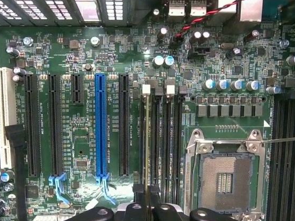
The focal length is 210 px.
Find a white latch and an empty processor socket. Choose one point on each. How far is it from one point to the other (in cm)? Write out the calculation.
White latch: at (145, 90), depth ~ 17.1 cm
Empty processor socket: at (224, 182), depth ~ 19.8 cm
Offset in the image plane ~ 11.3 cm
Depth offset = 19.8 - 17.1 = 2.7 cm
Straight-line distance = sqrt(offset in the image plane**2 + depth offset**2) = sqrt(11.3**2 + 2.7**2) = 11.6 cm
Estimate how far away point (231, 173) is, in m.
0.197
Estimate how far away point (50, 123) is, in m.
0.187
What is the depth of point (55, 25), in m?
0.181
